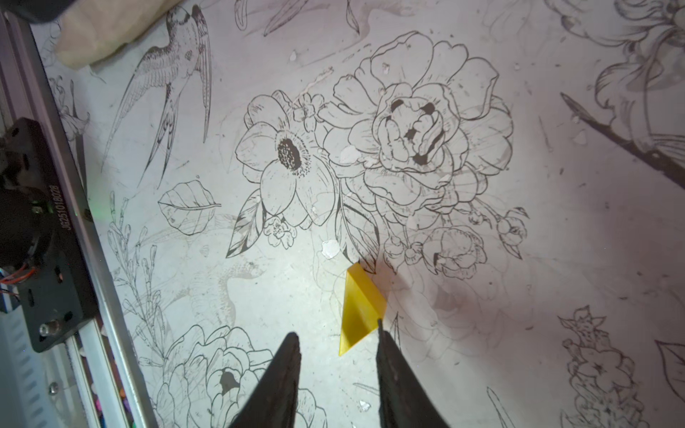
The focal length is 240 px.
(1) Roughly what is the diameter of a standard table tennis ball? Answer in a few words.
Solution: About 40 millimetres.
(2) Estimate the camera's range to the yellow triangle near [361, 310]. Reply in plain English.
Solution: It's 11.8cm away.
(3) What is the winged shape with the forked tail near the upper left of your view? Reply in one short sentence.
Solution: It is a line drawing of a swallow-like bird.
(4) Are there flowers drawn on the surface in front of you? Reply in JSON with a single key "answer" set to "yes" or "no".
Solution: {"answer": "yes"}
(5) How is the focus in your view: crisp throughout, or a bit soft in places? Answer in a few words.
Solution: A bit soft in places.
